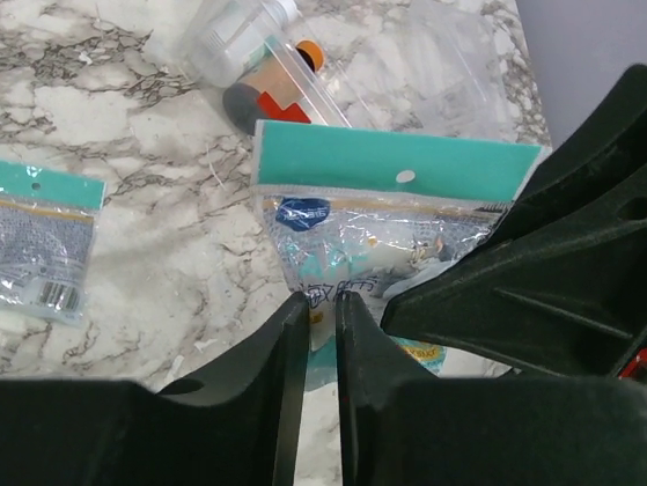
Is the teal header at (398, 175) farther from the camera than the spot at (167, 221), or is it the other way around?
Probably the spot at (167, 221).

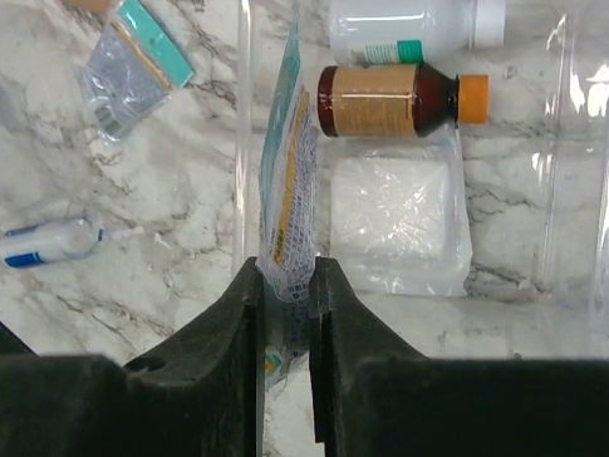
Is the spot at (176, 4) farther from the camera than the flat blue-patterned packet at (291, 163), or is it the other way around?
Probably the spot at (176, 4).

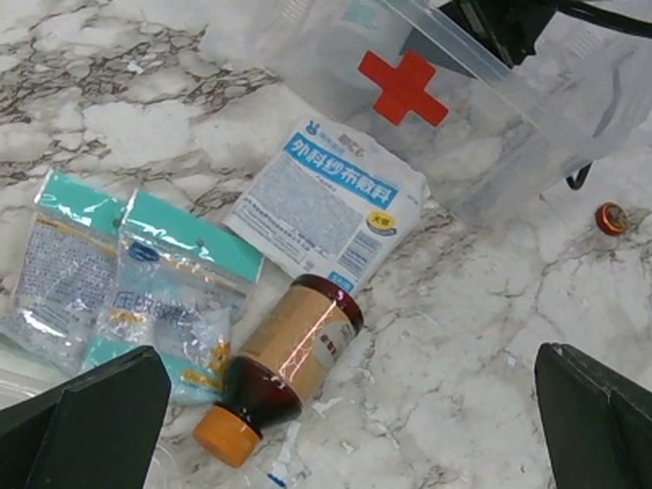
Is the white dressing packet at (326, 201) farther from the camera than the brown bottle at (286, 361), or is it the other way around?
Probably the white dressing packet.

